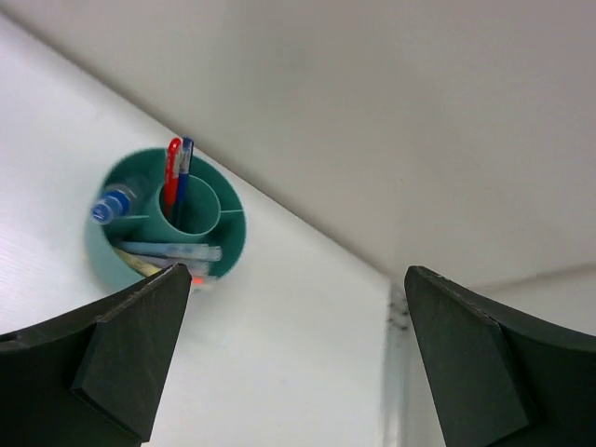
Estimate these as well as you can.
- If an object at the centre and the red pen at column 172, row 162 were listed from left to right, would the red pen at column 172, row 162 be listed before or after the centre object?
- before
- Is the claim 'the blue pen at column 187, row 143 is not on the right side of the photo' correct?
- yes
